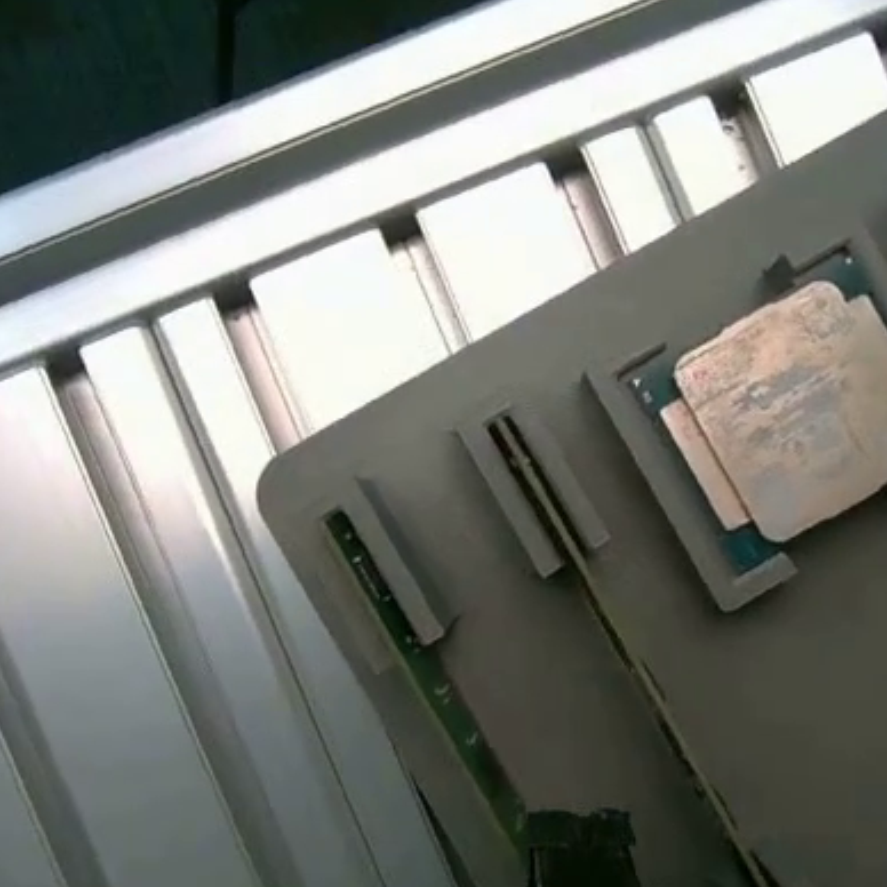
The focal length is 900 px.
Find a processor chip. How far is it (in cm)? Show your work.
Pixel: (808, 403)
Edges: (754, 311), (859, 499)
Apparent span = sqrt((859 - 754)**2 + (499 - 311)**2) = 215 px
Real span ~ 4.3 cm
Distance from the camera = focal length * real span / apparent span = 900 * 4.3 / 215 = 18.0 cm
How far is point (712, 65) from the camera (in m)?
0.201
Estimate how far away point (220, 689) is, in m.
0.199
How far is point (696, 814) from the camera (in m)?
0.194
